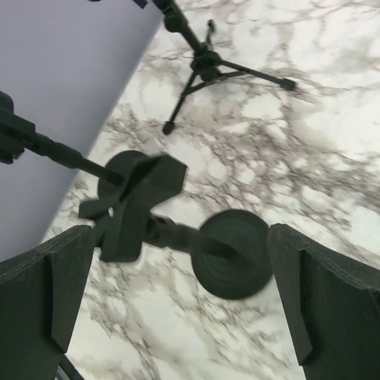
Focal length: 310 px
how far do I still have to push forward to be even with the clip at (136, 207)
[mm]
Roughly 39 mm.
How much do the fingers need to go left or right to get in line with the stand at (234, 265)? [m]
Approximately 0.055 m right.
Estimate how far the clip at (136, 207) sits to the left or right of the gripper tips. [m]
0.030 m left to line up with the clip at (136, 207).
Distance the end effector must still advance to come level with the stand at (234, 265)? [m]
Around 0.087 m to go.
